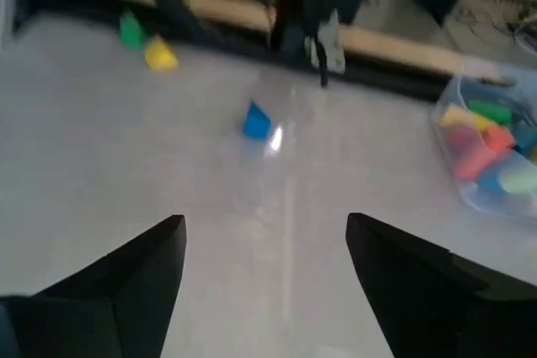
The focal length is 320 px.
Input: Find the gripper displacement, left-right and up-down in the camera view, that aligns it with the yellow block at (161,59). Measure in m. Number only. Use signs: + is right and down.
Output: -0.109, -0.054
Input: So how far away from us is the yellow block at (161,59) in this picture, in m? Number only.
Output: 0.424
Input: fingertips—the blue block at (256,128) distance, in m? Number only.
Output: 0.266
